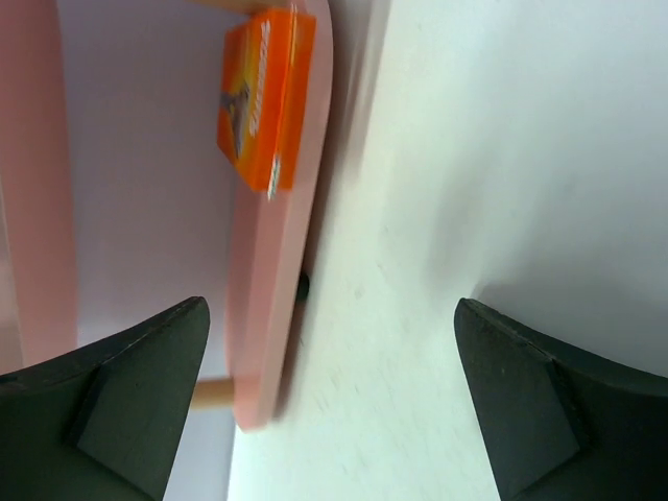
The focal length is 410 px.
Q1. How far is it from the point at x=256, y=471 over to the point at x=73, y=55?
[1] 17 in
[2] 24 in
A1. [1] 17 in

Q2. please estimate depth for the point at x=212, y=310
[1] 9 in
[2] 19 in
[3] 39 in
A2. [2] 19 in

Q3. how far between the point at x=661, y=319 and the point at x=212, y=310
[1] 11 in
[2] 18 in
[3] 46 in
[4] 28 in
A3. [2] 18 in

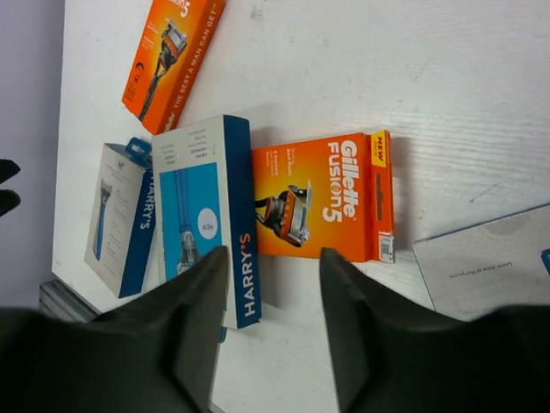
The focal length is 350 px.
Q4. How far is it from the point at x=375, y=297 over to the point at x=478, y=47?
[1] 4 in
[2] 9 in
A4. [2] 9 in

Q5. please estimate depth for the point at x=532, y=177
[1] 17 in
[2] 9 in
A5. [2] 9 in

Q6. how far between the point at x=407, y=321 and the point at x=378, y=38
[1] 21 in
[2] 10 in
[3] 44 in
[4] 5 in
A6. [2] 10 in

